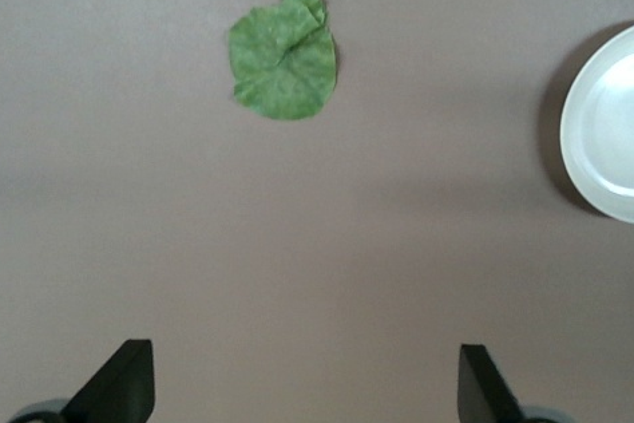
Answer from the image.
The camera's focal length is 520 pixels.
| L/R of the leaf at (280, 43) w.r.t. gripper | Left. |
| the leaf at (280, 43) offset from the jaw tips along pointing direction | 13 in. |
